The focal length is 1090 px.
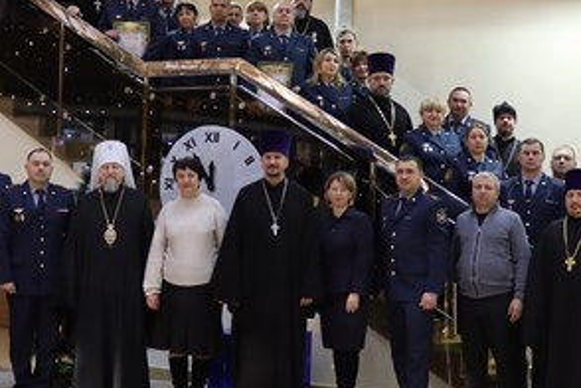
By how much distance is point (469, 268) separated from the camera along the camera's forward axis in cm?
650

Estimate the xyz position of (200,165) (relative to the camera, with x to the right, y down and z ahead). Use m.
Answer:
(-0.55, -0.17, 6.60)

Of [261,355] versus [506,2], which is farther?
[506,2]

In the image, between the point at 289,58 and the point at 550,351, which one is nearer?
the point at 550,351

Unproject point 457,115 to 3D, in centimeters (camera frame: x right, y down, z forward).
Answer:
(121, -57, 800)

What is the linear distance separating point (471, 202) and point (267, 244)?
1.49 m

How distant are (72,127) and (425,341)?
3.13 metres

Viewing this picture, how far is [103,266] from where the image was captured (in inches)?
256

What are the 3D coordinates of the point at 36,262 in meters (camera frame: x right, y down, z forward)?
(-1.54, 0.41, 6.56)

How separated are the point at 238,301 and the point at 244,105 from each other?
147cm

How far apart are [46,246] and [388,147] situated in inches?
102

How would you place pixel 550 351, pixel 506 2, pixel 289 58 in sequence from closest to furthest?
pixel 550 351
pixel 289 58
pixel 506 2

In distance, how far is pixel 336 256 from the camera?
6.46 m

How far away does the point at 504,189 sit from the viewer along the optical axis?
7322 mm

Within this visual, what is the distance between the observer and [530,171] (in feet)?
23.6

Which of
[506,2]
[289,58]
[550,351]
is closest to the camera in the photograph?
[550,351]

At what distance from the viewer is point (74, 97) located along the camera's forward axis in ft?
26.0

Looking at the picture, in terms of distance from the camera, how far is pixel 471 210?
6.62 m

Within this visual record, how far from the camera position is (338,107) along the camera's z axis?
785cm

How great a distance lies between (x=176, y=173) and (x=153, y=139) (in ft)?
3.80

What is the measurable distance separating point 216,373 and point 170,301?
82 cm

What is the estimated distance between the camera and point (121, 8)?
8863 mm

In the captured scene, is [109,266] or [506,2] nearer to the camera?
[109,266]
